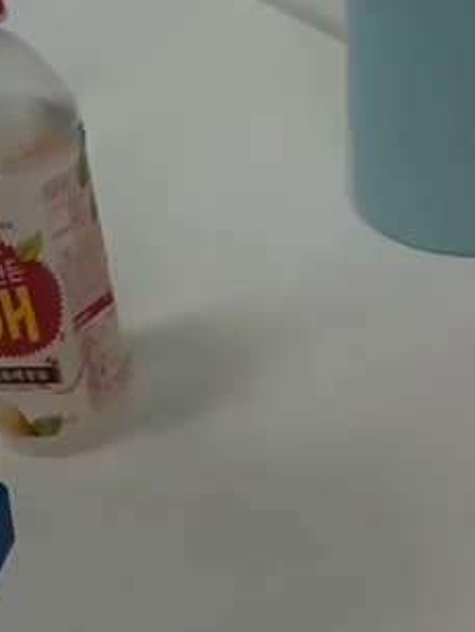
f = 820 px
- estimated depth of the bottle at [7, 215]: 0.296 m
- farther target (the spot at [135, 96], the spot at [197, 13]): the spot at [197, 13]
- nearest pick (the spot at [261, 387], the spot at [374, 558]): the spot at [374, 558]
